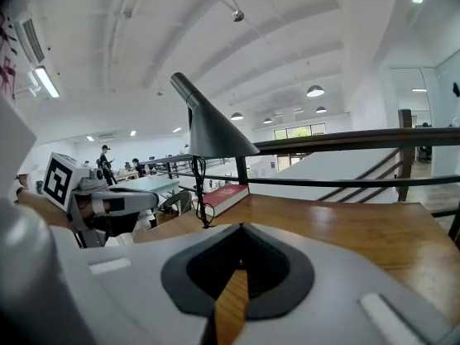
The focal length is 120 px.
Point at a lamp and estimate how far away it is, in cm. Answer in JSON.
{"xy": [214, 137], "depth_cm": 22.1}
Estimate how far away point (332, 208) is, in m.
0.42
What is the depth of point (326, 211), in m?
0.42
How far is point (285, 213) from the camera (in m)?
0.47
